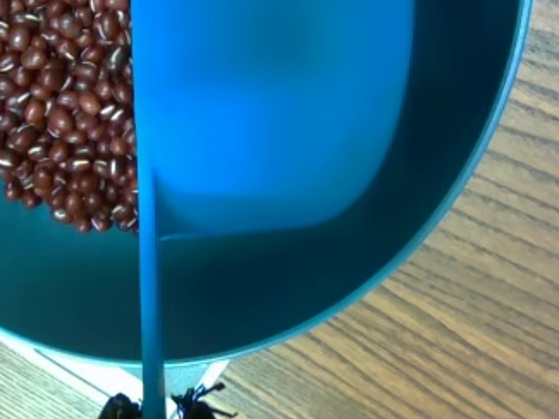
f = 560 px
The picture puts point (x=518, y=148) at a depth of 8.8 inches.
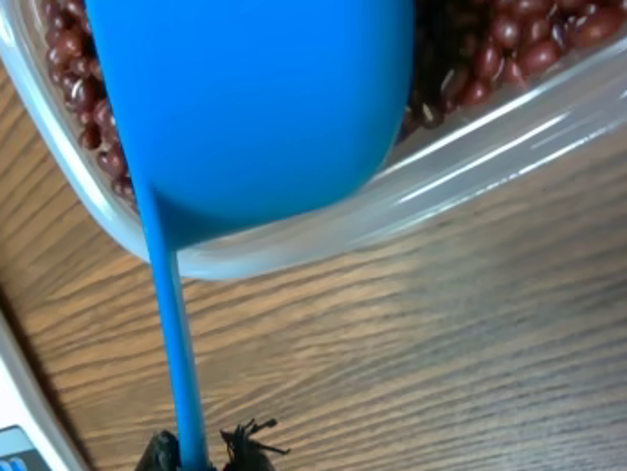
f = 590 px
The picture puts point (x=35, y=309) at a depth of 10.6 inches.
